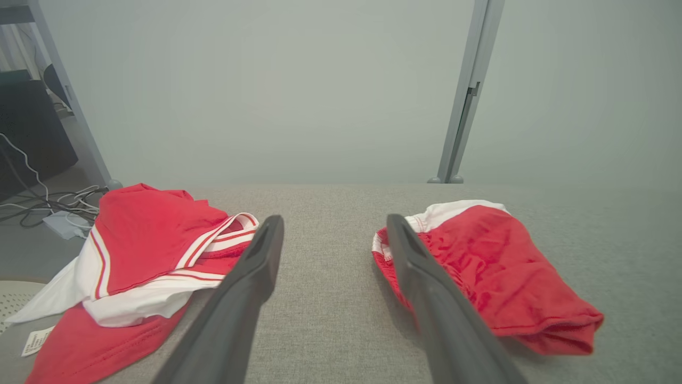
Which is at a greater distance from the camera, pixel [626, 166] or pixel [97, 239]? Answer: pixel [626, 166]
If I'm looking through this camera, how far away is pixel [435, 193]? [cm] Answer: 44.4
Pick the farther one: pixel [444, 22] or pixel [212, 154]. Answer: pixel [212, 154]
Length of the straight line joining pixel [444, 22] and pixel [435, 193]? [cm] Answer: 42.7
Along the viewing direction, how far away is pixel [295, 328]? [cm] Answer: 22.8
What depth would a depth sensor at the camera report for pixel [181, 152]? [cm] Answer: 72.9
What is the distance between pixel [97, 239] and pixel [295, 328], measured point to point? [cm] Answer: 25.9
